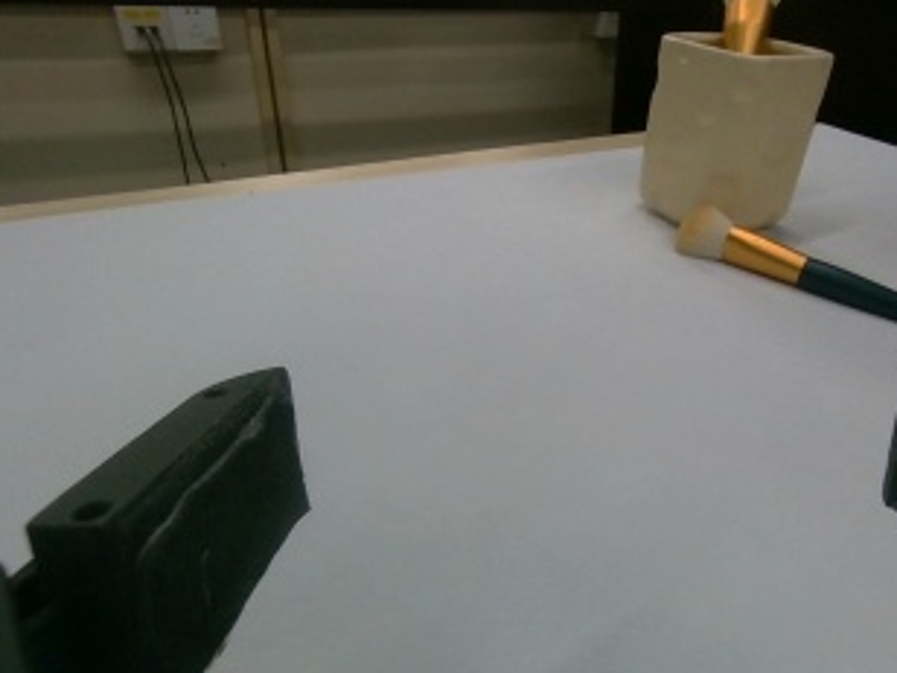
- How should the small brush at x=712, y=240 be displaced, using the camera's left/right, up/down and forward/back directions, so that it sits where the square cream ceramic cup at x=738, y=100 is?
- right: 10 mm, up: 75 mm and back: 19 mm
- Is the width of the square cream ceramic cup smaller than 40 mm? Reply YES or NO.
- NO
